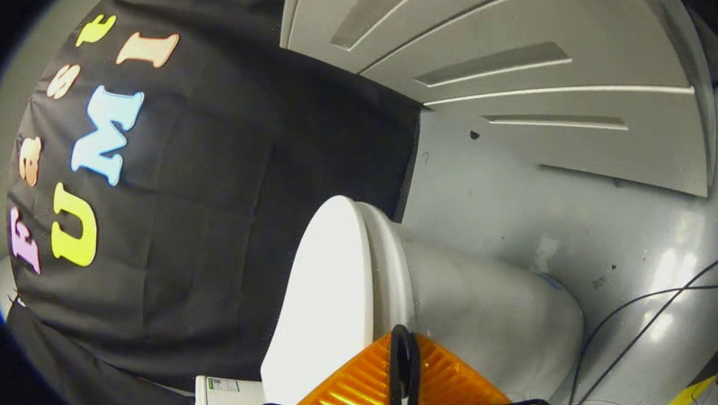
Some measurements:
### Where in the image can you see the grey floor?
(500, 191)

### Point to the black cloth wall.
(221, 173)

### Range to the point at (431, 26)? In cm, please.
Its depth is about 19.9 cm.

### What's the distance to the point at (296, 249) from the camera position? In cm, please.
It's about 107.7 cm away.

